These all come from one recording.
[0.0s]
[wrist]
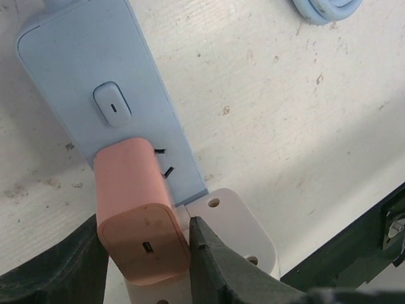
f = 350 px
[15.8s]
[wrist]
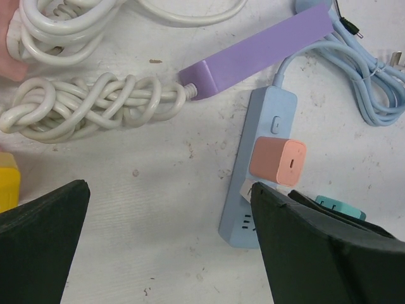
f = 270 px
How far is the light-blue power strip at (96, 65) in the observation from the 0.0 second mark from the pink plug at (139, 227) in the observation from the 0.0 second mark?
about 0.060 m
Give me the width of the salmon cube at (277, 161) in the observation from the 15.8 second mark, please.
about 0.050 m
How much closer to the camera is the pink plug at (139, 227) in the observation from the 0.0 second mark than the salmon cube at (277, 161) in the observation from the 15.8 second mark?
0.124 m
